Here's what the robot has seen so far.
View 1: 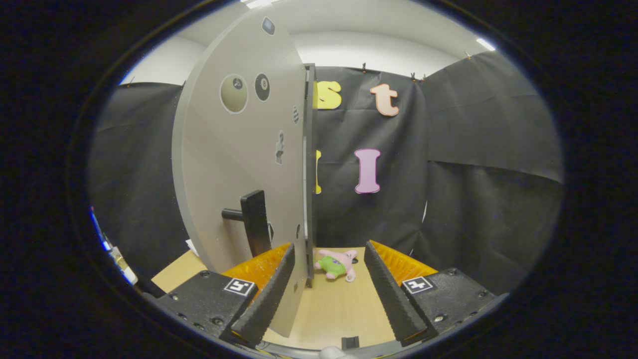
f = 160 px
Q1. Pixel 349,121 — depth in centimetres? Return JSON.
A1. {"result_cm": 91.0}

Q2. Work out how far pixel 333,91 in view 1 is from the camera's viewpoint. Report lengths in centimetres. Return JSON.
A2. {"result_cm": 86.9}

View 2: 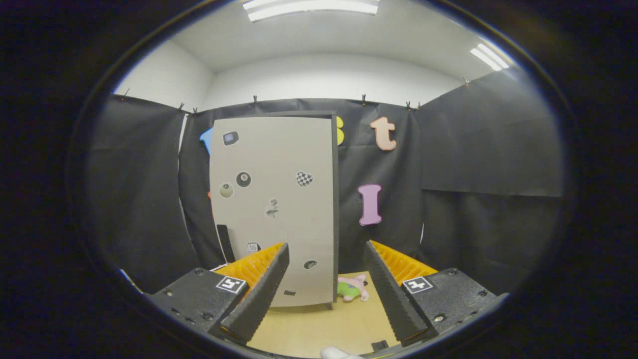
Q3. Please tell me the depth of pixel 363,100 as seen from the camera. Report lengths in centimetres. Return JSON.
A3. {"result_cm": 102.8}

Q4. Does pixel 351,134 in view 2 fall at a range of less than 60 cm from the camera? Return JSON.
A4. {"result": false}

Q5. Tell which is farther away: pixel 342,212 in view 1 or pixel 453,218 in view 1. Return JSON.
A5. {"result": "pixel 342,212 in view 1"}

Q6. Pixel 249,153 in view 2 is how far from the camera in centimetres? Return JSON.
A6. {"result_cm": 44.4}

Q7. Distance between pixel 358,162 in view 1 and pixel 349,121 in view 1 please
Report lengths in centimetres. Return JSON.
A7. {"result_cm": 29.6}

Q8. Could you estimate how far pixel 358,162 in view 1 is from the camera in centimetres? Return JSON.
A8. {"result_cm": 95.6}

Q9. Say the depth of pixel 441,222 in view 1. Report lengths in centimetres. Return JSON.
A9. {"result_cm": 75.7}

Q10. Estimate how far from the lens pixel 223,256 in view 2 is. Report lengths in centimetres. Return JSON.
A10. {"result_cm": 88.3}

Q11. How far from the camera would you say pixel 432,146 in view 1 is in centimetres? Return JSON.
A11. {"result_cm": 81.5}

